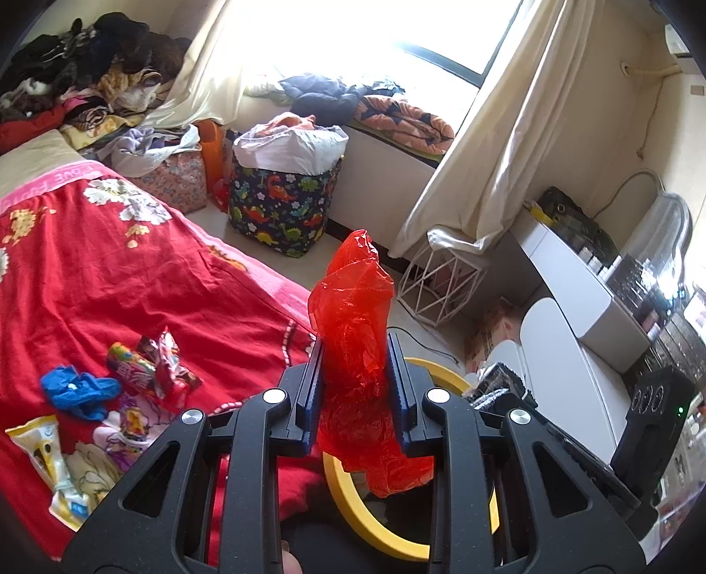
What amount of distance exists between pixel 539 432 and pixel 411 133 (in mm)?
1423

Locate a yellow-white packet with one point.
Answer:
(49,459)

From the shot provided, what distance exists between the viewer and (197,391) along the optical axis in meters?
0.22

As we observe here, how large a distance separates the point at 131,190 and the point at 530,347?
1084mm

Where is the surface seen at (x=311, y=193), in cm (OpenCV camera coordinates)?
(-17.6, -37.4, 110.8)

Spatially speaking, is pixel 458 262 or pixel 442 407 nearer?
pixel 442 407

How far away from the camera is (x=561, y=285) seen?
0.63 meters

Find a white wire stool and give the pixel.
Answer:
(441, 283)

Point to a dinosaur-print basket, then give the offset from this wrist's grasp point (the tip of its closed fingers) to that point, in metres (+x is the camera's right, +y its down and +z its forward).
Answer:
(283, 208), offset (-0.298, -0.349, 0.981)

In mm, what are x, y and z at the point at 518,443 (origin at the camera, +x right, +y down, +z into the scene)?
(43, 42, 51)

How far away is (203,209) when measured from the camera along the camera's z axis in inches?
52.06

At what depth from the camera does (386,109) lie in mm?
1210

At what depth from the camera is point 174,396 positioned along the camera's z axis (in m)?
0.19

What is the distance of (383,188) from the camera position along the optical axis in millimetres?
1379

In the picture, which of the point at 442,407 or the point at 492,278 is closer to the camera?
the point at 442,407

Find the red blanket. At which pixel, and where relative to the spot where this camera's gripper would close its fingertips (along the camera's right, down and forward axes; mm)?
(133, 283), offset (-271, -33, 124)

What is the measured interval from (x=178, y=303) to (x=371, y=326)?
0.943ft

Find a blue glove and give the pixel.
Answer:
(80,391)

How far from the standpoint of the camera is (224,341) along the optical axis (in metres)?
0.27

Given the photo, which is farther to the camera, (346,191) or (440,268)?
(346,191)

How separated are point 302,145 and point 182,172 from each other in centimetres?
64.0

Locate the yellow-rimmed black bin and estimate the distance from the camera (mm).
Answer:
(353, 512), 165 mm

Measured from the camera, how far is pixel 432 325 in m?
1.33
